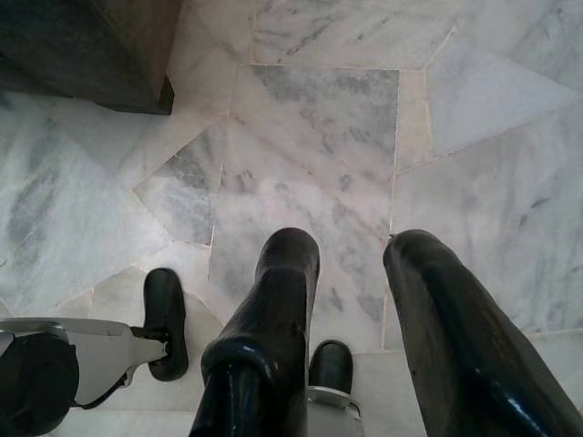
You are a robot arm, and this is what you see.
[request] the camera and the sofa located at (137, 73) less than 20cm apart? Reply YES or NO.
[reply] NO.
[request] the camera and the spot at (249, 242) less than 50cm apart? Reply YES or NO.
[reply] NO.
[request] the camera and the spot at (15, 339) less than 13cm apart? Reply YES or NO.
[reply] NO.
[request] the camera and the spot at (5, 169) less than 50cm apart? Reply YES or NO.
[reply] NO.
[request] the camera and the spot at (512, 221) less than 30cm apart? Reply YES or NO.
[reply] NO.
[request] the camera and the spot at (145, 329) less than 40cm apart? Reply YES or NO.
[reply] NO.
